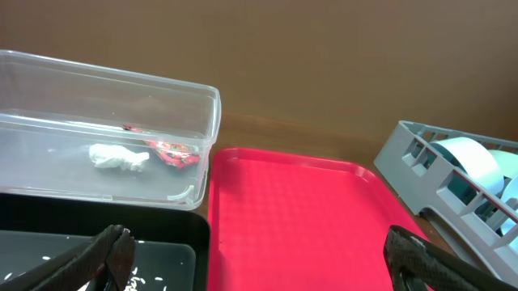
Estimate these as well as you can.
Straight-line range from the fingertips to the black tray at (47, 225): 262 mm.
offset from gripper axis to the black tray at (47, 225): 205 mm left, 108 mm down.
